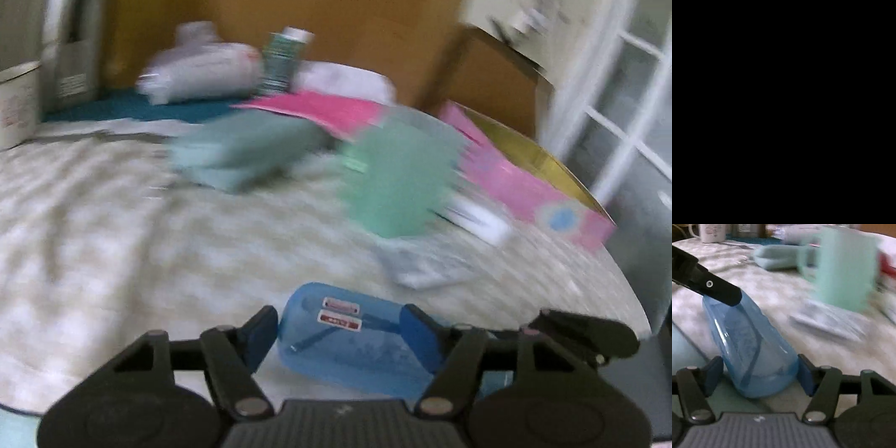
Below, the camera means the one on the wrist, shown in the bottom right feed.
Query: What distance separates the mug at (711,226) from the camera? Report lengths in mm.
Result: Roughly 465 mm
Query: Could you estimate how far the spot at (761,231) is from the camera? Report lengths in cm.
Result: Roughly 55.5 cm
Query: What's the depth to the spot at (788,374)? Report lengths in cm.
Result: Roughly 12.4 cm
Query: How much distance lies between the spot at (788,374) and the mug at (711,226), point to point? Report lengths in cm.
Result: Roughly 52.3 cm
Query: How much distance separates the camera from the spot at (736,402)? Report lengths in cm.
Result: Roughly 13.1 cm
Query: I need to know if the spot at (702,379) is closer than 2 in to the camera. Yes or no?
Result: No
